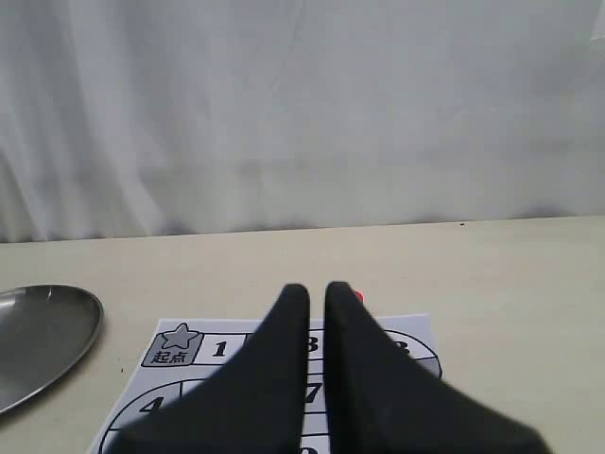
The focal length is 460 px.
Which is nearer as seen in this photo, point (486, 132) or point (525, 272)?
point (525, 272)

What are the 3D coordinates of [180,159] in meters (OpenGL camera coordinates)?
(-0.190, 0.076, -0.731)

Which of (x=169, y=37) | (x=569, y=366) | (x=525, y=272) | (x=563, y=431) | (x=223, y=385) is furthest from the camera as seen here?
(x=169, y=37)

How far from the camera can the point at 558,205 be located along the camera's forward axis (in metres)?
0.704

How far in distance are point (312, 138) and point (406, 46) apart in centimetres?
18.1

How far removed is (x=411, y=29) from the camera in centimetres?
62.7

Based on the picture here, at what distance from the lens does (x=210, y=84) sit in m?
0.678

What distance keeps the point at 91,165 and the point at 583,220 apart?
752 millimetres

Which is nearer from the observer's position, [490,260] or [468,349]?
[468,349]

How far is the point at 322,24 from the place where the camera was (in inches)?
24.91

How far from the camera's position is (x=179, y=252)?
714 mm

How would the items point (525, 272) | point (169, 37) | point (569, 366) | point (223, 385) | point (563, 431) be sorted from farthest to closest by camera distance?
1. point (169, 37)
2. point (525, 272)
3. point (569, 366)
4. point (563, 431)
5. point (223, 385)

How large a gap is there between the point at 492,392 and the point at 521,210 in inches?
15.48

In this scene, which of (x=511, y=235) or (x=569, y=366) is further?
(x=511, y=235)

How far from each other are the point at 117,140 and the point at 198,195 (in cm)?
14.7

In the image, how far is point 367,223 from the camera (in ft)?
2.452

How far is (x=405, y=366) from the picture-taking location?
76mm

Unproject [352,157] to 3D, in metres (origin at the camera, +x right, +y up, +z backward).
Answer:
(0.077, 0.076, -0.707)

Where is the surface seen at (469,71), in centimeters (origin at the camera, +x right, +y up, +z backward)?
(23.0, 18.6, -64.2)

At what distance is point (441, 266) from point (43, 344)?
479mm

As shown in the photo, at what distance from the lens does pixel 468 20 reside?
61.6 centimetres

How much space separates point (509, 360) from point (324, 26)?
464 mm

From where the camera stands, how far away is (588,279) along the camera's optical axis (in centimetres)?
54.1
